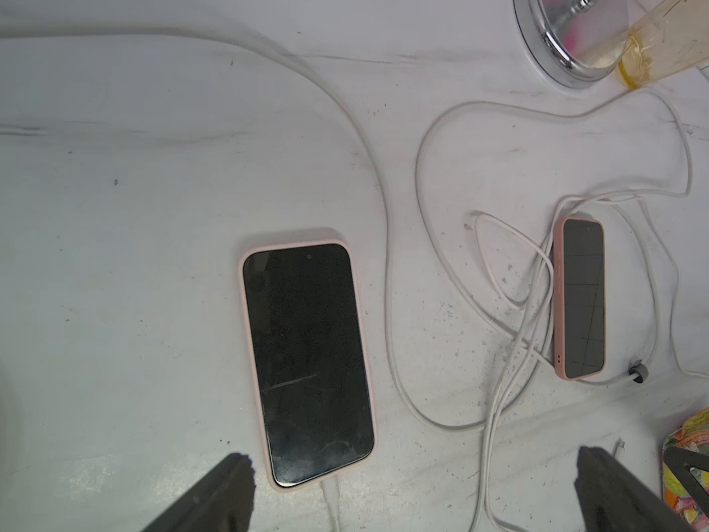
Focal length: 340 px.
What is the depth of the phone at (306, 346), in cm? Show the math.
True size ≈ 15.2 cm
Edges: (292, 244), (324, 474)
Size in the image = √((324 − 292)² + (474 − 244)²) = 232 px
Distance from the camera = focal length × true size ÷ size in the image = 340 × 15.2 ÷ 232 = 22.3 cm
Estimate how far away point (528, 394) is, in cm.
32.7
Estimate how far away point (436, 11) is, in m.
0.29
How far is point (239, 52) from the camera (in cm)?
22.1
